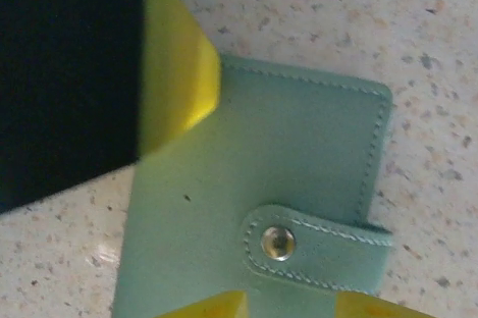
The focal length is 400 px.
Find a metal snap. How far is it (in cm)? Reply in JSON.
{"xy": [279, 242], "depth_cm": 11.9}
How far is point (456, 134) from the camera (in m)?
0.131
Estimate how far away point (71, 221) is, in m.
0.144
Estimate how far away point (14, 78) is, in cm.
6.1
